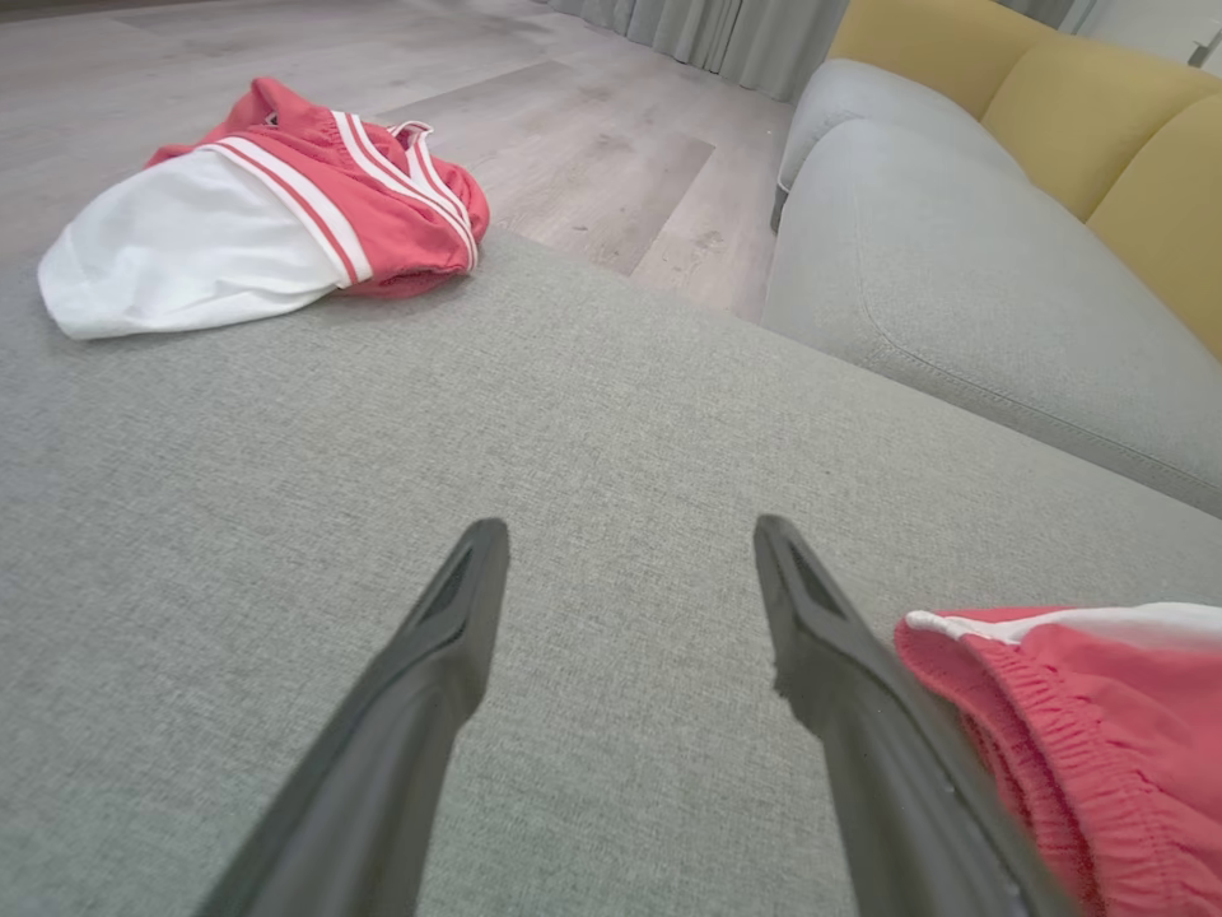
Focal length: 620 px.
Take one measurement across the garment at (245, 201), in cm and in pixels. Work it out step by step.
Actual size ≈ 19.8 cm
Edge pixels: (64, 230), (460, 167)
Apparent size = √((460 − 64)² + (230 − 167)²) = 401 px
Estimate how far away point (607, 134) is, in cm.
185.9
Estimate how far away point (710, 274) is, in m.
1.357
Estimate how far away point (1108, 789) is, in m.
0.161
